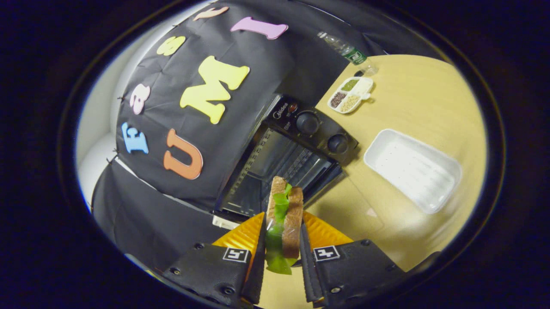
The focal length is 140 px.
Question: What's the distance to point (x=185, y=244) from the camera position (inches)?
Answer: 21.8 inches

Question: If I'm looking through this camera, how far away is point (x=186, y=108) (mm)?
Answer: 552 millimetres

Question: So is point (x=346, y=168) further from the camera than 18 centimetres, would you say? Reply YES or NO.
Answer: YES

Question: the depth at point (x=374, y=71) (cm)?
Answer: 24.3 centimetres

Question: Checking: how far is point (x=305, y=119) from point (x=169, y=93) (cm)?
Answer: 77.4 centimetres

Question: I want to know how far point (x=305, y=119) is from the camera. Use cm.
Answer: 18.2 centimetres

